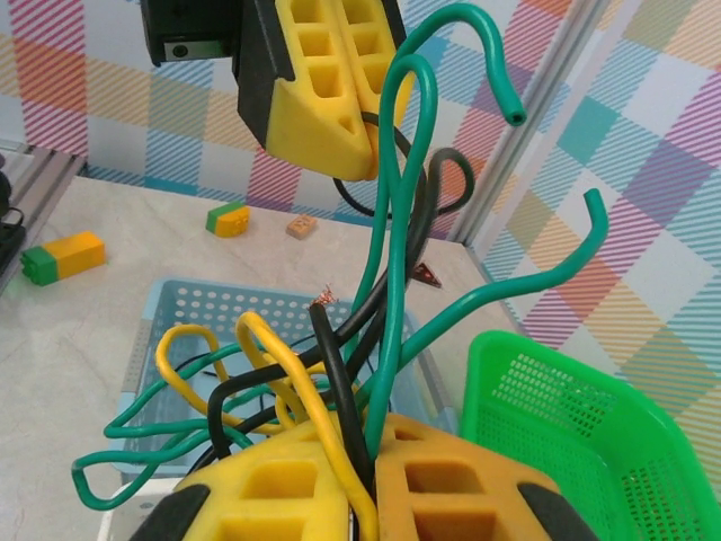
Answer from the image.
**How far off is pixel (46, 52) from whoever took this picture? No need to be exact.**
Roughly 24 in.

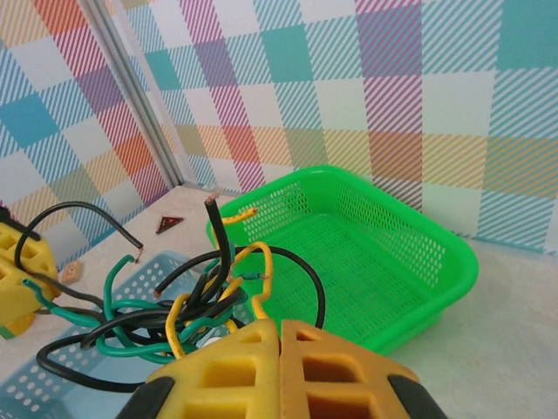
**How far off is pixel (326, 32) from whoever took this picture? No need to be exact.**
Roughly 20 in.

